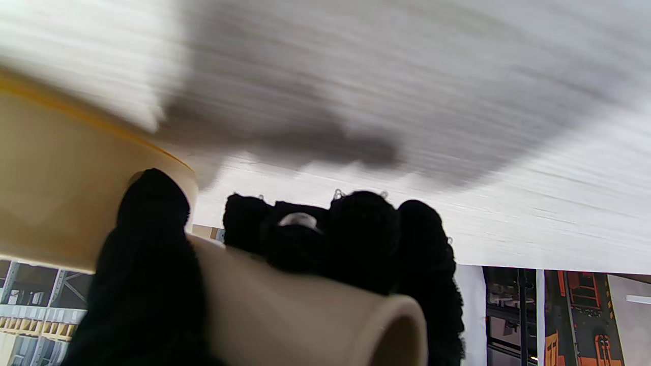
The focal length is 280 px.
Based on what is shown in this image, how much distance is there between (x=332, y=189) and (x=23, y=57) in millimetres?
117

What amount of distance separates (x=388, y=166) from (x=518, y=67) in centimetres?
5.8

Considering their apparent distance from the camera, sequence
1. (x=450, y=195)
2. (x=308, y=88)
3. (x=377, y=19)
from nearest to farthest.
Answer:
1. (x=377, y=19)
2. (x=308, y=88)
3. (x=450, y=195)

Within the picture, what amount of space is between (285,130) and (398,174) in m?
0.050

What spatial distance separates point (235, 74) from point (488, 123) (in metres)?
0.063

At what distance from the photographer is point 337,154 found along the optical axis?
0.333 ft

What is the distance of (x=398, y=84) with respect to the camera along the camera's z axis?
6.0cm

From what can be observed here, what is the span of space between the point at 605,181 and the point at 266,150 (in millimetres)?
117

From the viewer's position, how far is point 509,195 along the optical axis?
0.118 meters

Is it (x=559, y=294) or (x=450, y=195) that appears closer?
(x=450, y=195)

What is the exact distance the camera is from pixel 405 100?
6.5cm

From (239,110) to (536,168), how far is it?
3.75 inches

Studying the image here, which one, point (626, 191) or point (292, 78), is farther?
point (626, 191)

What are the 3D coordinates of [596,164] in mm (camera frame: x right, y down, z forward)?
(83, -7, 81)

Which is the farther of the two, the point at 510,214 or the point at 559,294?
the point at 559,294

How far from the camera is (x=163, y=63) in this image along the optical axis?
65mm

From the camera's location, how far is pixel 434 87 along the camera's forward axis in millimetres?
59

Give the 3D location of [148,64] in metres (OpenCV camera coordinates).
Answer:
(-0.040, -0.030, 0.066)

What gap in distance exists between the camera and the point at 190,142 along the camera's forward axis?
107mm

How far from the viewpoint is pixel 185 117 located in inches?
3.50

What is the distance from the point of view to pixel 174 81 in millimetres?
71

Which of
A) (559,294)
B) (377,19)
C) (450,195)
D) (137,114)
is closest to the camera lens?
(377,19)

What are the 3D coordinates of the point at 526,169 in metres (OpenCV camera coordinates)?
(0.069, -0.006, 0.091)
